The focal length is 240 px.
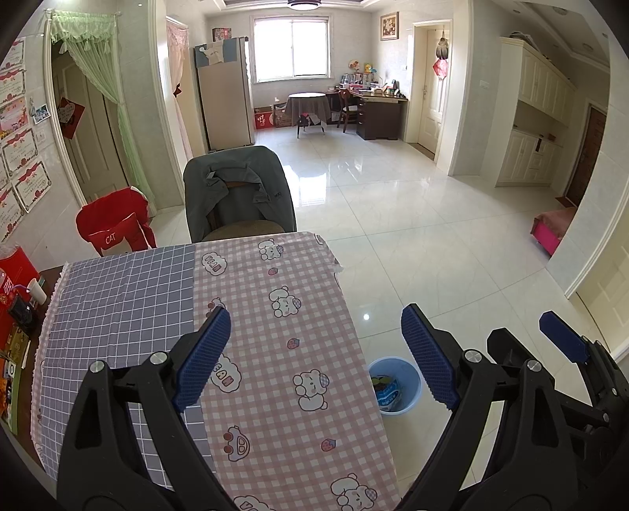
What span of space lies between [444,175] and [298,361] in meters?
2.944

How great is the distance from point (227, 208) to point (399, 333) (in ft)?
3.731

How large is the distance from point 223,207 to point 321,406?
44.05 inches

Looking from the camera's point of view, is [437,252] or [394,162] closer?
[437,252]

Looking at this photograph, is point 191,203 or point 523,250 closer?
point 191,203

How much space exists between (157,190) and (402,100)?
3.631 meters

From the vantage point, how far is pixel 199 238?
1.181 meters

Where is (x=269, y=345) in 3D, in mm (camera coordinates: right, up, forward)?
(-90, -201, 439)

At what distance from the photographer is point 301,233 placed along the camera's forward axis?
0.689 meters

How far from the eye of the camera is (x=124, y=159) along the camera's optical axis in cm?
162.2

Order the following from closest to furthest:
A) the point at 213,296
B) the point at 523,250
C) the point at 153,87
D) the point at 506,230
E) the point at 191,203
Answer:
1. the point at 213,296
2. the point at 191,203
3. the point at 153,87
4. the point at 523,250
5. the point at 506,230

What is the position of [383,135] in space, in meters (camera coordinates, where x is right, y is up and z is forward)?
(1.090, 1.742, 3.556)

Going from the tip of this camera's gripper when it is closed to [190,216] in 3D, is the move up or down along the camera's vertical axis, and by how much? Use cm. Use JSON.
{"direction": "up", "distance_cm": 16.6}

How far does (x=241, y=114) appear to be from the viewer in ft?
10.299

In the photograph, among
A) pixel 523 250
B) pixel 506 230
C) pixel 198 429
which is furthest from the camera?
pixel 506 230

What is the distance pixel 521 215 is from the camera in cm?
201.6

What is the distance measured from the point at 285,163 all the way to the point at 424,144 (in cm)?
228.2

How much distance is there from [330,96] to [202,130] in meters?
2.350

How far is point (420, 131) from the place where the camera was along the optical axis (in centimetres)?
343.0

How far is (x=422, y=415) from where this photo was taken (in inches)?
32.70

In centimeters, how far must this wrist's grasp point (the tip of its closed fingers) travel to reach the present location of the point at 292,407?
32.9

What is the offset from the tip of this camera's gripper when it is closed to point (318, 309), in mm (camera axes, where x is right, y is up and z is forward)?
(6, -108, 371)

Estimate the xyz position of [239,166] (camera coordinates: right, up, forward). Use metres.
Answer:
(-0.364, 0.363, 1.085)

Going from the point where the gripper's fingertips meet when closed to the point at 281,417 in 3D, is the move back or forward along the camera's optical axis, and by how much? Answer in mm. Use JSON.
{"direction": "forward", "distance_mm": 199}

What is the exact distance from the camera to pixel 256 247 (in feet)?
2.135

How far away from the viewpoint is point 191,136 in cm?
273.5

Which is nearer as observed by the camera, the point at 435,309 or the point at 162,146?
the point at 435,309
